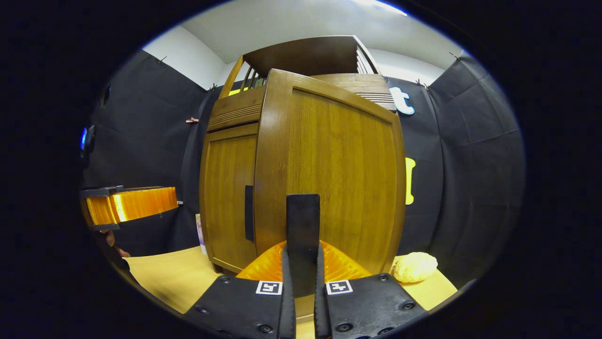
closer to viewer the surface at [407, 131] vs the surface at [280, 85]:
surface at [280, 85]
closer to viewer the surface at [257, 111] vs the surface at [284, 165]:
surface at [284, 165]
closer to viewer the surface at [183, 106] vs the surface at [212, 80]:
surface at [183, 106]
